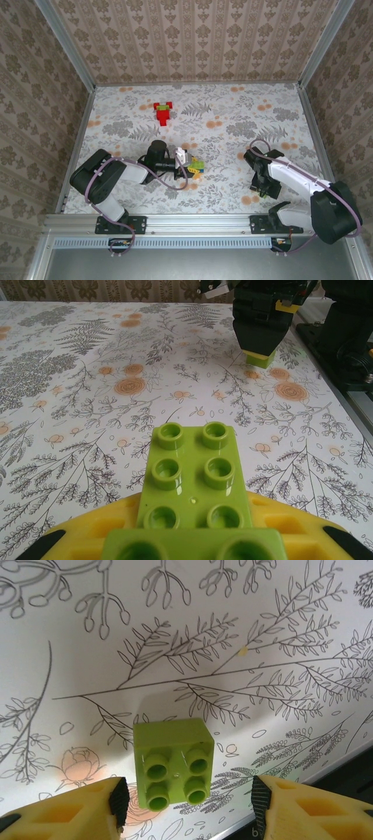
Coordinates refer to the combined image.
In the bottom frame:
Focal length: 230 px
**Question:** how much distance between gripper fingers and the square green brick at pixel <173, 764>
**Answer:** About 1.3 centimetres straight-line.

